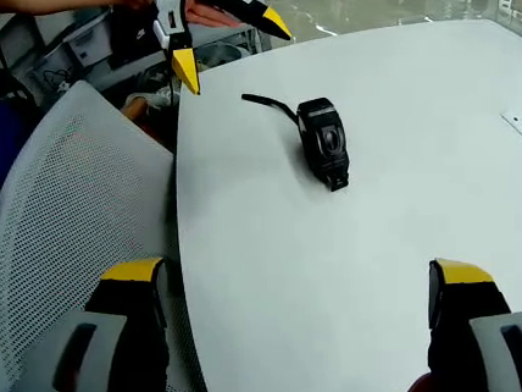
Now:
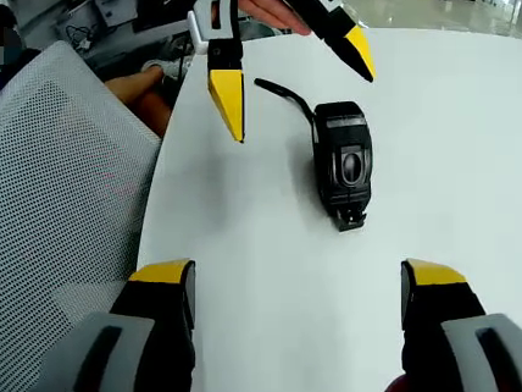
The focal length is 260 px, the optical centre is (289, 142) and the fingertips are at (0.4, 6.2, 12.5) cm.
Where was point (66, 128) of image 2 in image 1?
[98, 152]
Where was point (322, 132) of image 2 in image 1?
[306, 122]
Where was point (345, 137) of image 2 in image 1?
[323, 121]
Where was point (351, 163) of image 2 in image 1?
[330, 136]
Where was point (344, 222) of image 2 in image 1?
[333, 184]
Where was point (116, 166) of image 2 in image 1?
[142, 180]
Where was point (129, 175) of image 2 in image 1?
[154, 186]
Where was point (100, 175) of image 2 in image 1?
[130, 188]
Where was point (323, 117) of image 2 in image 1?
[305, 111]
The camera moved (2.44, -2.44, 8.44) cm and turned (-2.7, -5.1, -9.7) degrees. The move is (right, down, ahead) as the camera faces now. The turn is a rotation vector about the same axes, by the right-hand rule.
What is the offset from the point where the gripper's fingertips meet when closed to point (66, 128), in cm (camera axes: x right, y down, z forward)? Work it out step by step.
Match in image 1: (98, 152)
Lens distortion: too large to triangulate
Estimated depth ≈ 20.3 cm
Right of the camera ≈ -24.2 cm
Down from the camera ≈ -1.5 cm
From the fingertips = (right, down, depth) − fingertips = (-24.2, -1.5, 20.3) − (0.4, 6.2, 12.5) = (-24.6, -7.7, 7.8) cm
Between the fingers? no
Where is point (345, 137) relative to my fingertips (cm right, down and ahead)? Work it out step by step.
Match in image 1: (323, 121)
Lens distortion: small
Without the rotation = (323, 121) rotated by (2.7, 5.1, 9.7) degrees = (351, 116)
Disparity in y = 116 − 137 = -21 px
Pixels from centre = 116 − 142 = -26 px
Depth = (focal length × move down − pixels from centre × move ahead) / disparity = (260 × (-2.44) − (-26) × 8.44) / (-21) = (-634.4 − (-219.44)) / (-21) = -414.96 / (-21) = 19.8 cm
Right of the camera = (x − centre x) × depth / focal length = (345 − 289) × 19.8 / 260 = 4.3 cm
Down from the camera = (y − centre y) × depth / focal length = (137 − 142) × 19.8 / 260 = -0.4 cm
From the fingertips = (right, down, depth) − fingertips = (4.3, -0.4, 19.8) − (0.4, 6.2, 12.5) = (3.9, -6.6, 7.3) cm
Between the fingers? no
